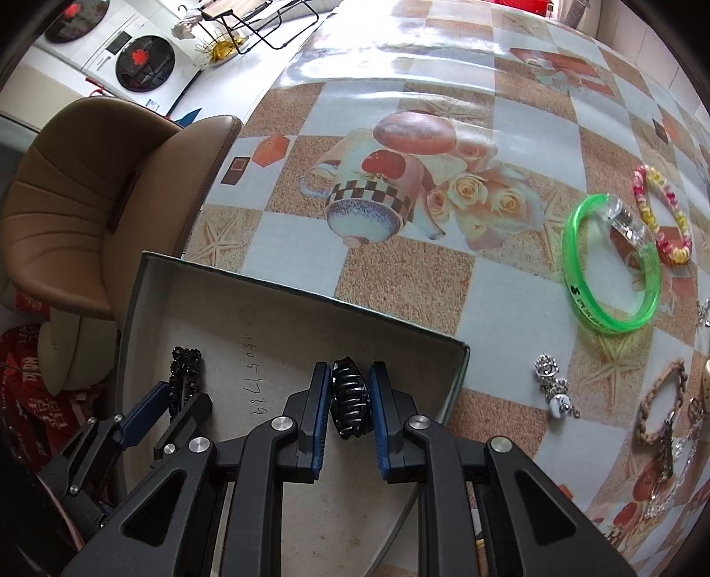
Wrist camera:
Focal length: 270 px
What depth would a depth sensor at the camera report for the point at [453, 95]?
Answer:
0.138 m.
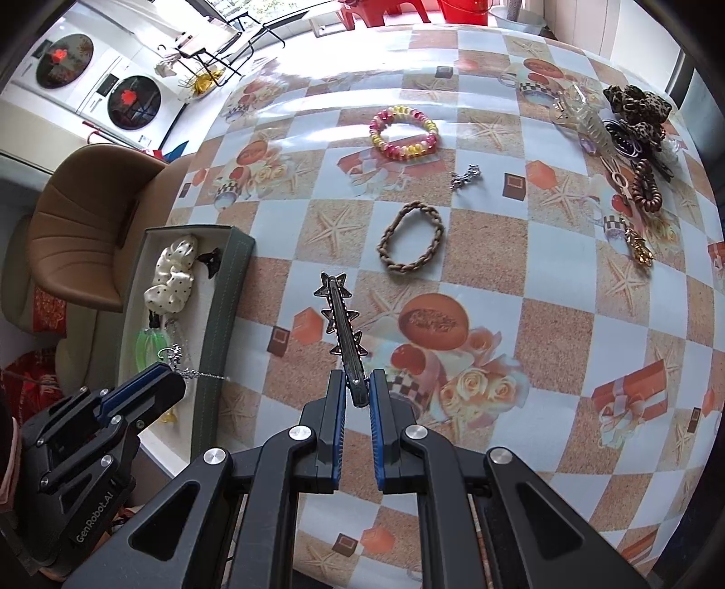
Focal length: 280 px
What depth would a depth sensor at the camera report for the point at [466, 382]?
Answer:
0.186 m.
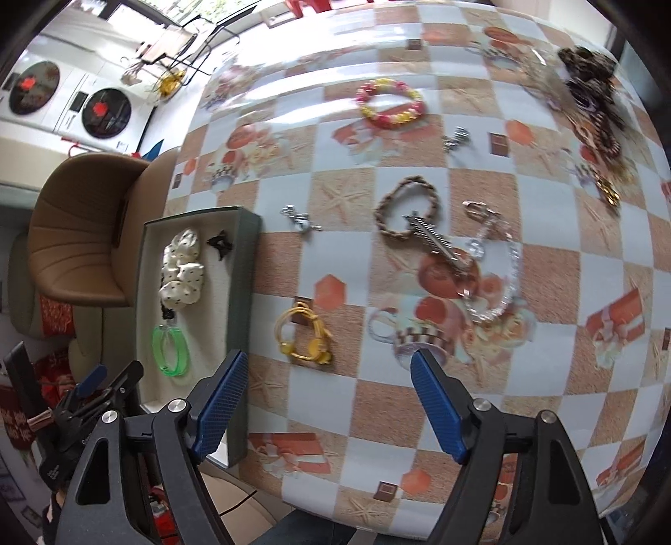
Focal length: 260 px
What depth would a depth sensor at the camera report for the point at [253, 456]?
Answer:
0.253 m.
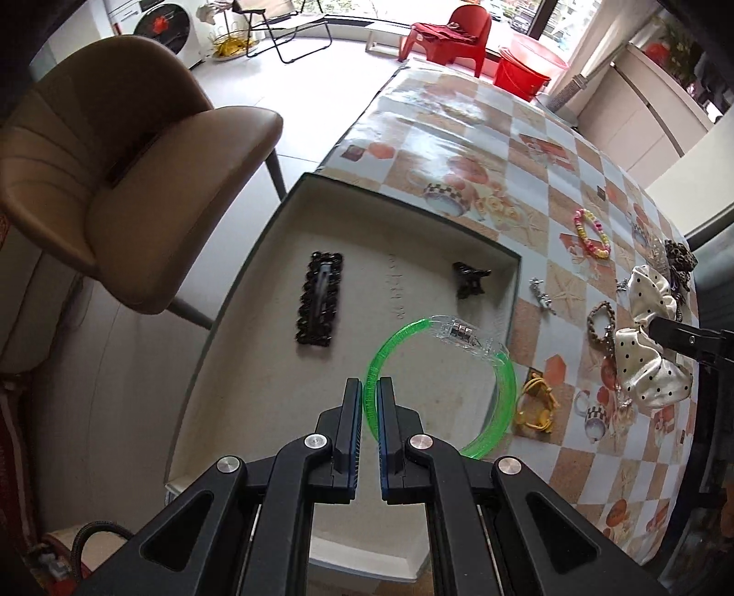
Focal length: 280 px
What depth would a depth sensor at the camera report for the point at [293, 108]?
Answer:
1.046 m.
